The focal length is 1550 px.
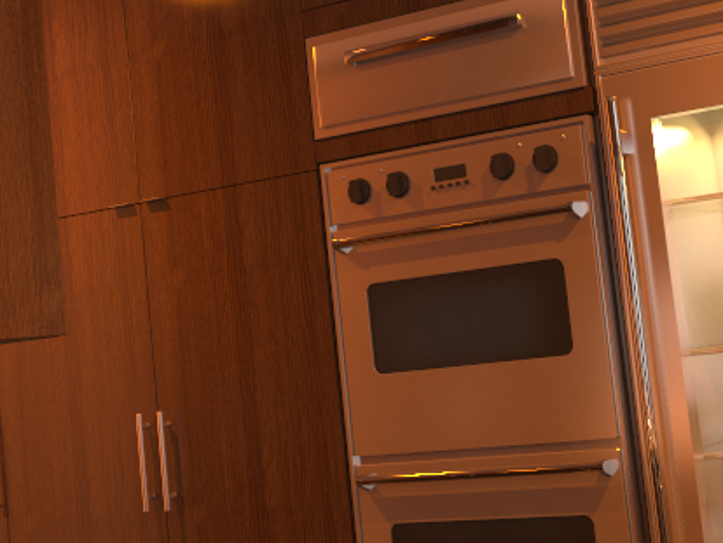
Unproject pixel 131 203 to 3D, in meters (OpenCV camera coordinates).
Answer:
(-0.61, -0.19, 4.22)

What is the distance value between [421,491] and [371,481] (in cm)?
13

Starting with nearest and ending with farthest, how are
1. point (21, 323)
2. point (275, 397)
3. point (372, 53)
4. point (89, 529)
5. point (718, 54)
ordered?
point (21, 323)
point (718, 54)
point (372, 53)
point (275, 397)
point (89, 529)

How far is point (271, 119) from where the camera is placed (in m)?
3.94

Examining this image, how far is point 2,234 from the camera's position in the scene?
2.47 metres

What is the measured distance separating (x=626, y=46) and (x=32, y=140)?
4.59ft

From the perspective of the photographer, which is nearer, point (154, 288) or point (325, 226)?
point (325, 226)

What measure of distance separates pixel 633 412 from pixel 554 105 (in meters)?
0.71

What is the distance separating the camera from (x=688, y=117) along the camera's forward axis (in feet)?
10.7

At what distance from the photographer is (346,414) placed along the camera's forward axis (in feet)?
12.5

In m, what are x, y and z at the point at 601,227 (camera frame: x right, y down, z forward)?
(0.53, -0.10, 3.39)

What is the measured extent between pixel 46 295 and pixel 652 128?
1.40 meters

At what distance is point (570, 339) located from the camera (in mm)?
3443

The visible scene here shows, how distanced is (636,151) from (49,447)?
196 centimetres

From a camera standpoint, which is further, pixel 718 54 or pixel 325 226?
pixel 325 226

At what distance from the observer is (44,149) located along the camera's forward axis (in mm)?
2561

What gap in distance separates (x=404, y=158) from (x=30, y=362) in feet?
4.51

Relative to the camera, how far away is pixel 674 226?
130 inches

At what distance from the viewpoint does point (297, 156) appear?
12.8ft

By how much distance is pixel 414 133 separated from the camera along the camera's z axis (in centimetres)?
368

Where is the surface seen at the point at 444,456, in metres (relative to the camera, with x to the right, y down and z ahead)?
(0.20, 0.43, 3.66)

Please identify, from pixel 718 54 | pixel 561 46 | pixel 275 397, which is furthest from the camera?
pixel 275 397

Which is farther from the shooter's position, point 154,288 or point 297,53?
point 154,288
